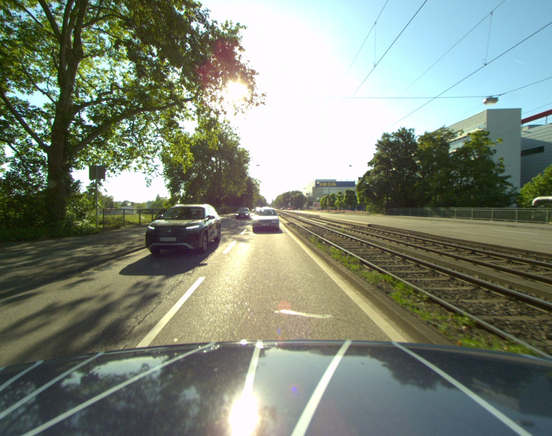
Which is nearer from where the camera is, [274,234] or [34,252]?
[34,252]

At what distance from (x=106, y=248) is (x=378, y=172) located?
4779 centimetres

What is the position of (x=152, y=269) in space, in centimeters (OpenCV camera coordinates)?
(-337, 139, 698)

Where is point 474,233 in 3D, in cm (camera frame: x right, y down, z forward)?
(1309, 95, 1834)

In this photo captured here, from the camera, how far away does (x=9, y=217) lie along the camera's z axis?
40.8 ft

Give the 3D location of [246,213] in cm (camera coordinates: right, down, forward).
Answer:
(-387, -62, 3325)

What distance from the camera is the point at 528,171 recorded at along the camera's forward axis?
7272 cm

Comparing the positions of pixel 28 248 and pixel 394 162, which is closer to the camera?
pixel 28 248

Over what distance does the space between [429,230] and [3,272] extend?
22.1 metres

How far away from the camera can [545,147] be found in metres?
68.2

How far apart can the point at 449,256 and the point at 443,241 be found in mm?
2541

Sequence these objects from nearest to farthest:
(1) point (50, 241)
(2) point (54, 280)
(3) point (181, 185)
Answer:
(2) point (54, 280) < (1) point (50, 241) < (3) point (181, 185)

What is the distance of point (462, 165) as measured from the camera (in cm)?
3667

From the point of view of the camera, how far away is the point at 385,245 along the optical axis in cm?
1271

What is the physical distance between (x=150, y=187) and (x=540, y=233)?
26880 millimetres

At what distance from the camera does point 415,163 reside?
48.8m

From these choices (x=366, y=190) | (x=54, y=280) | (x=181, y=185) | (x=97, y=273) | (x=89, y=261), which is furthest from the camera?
(x=366, y=190)

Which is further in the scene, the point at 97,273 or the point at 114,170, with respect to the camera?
the point at 114,170

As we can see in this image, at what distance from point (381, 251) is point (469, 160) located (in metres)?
34.1

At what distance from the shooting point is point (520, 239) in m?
15.0

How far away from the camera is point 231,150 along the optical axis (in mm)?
44172

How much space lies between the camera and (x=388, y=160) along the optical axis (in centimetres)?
4743

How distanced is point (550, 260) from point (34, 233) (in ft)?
62.0
